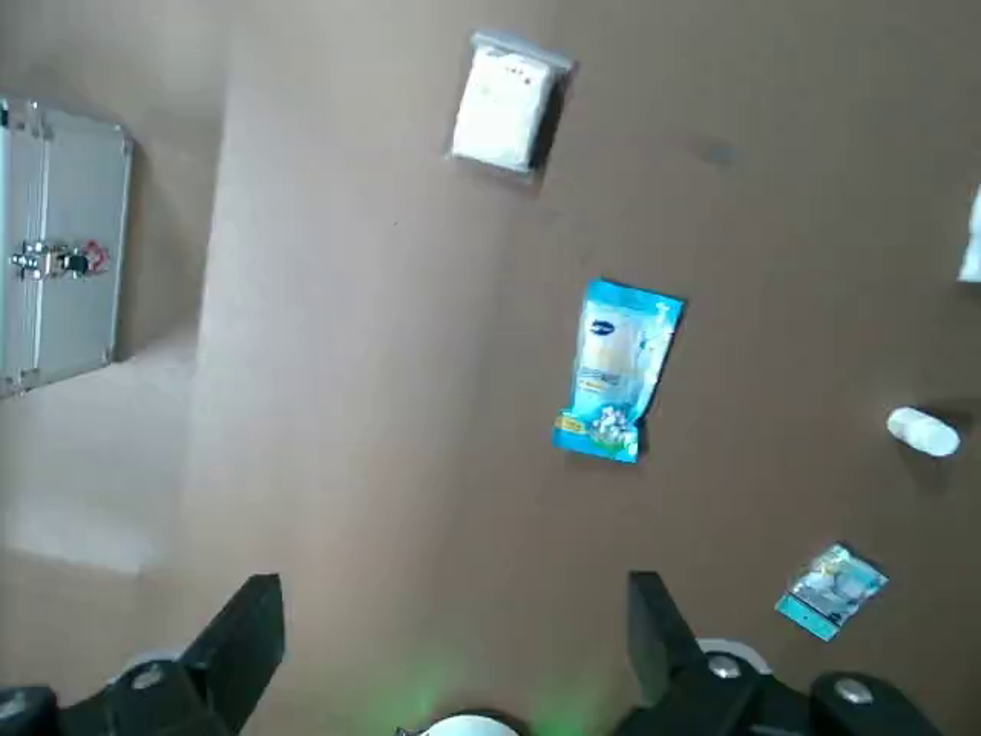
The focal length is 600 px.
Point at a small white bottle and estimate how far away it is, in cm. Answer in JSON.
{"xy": [914, 428], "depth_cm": 55.7}
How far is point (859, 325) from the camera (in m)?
0.575
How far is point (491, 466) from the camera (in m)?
0.638
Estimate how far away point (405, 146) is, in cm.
57.0
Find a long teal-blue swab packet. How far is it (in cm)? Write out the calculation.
Pixel: (629, 325)
Edges: (596, 455), (638, 288)
Span in pixels = sqrt((638 - 596)**2 + (455 - 288)**2) = 172 px
Actual span ~ 17.3 cm
Distance = focal length * actual span / span in pixels = 600 * 17.3 / 172 = 60.3 cm
